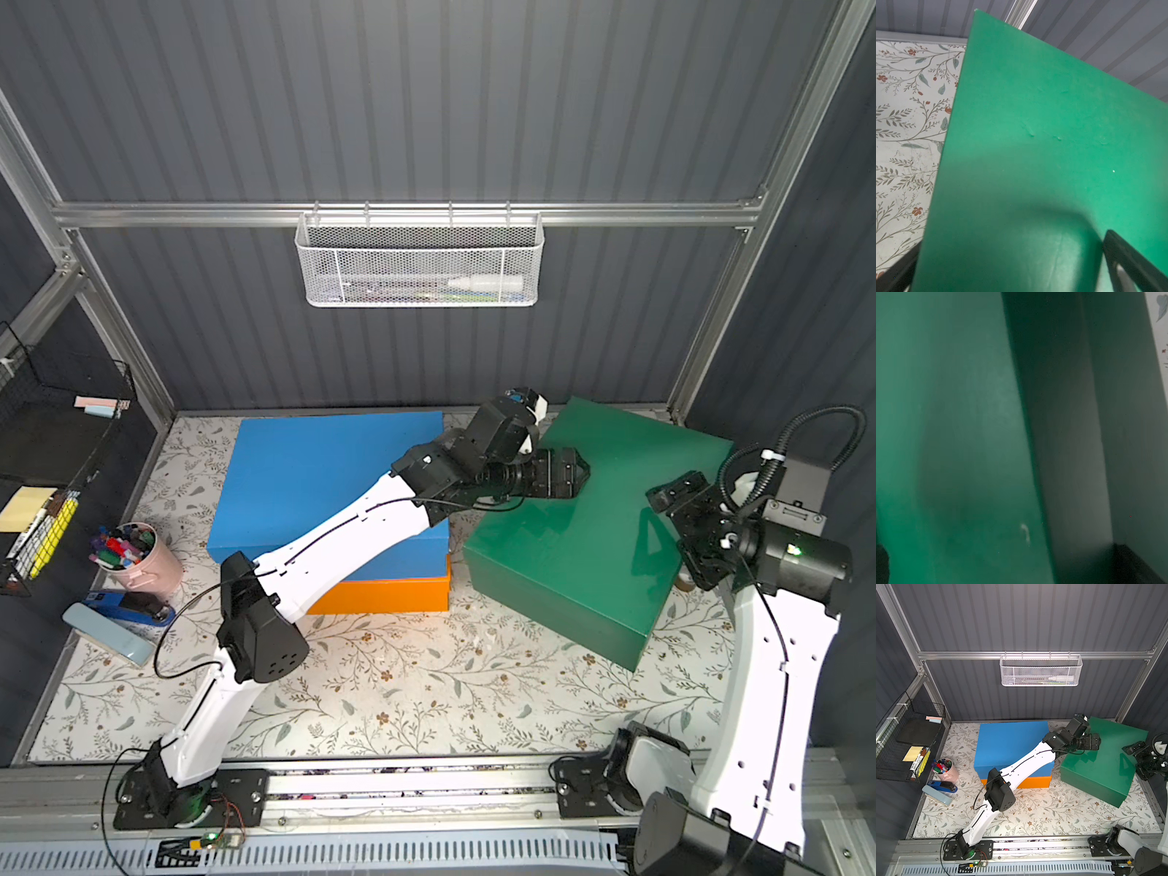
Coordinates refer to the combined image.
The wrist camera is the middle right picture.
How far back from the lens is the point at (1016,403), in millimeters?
About 66 millimeters.
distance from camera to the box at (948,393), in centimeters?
That's 9 centimeters.
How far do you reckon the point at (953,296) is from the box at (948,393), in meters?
roughly 0.03 meters
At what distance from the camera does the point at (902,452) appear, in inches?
The depth is 5 inches.
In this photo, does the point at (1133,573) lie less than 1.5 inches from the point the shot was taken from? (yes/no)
No.
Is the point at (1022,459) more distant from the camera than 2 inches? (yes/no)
Yes.
